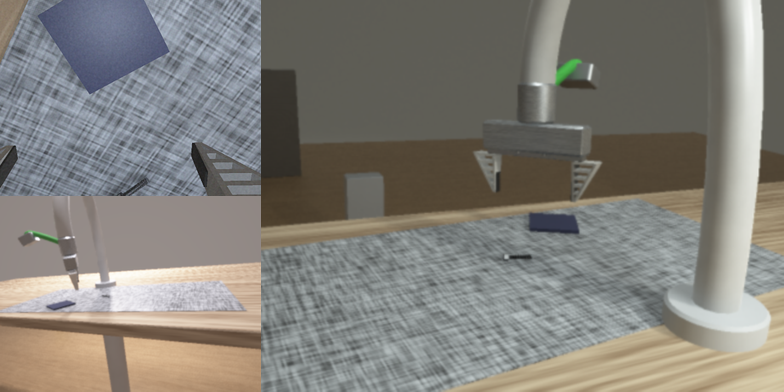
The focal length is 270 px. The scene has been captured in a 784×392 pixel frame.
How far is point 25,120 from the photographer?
198mm

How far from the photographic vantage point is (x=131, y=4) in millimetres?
163

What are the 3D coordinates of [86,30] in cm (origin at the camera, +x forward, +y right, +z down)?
(16.8, -2.8, -4.3)

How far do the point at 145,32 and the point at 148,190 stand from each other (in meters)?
0.139

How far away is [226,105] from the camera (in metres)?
0.208

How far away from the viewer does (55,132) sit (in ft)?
0.671

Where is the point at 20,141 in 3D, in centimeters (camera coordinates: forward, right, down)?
(20.5, -8.4, 3.3)

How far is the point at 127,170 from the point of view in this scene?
0.227 meters

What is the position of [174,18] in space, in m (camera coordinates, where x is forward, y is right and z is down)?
(0.175, 0.029, -0.053)

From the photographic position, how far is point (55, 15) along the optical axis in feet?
0.531

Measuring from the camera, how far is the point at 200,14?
6.91 inches

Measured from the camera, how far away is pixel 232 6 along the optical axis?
0.575ft

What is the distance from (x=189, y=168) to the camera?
0.232m
